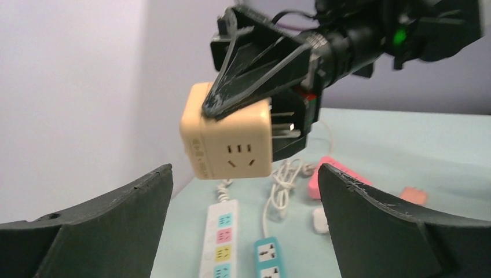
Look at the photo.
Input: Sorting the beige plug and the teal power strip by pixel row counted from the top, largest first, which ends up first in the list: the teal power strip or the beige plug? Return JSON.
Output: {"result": "the teal power strip"}
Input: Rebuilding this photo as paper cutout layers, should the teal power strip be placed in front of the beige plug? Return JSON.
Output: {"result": "no"}
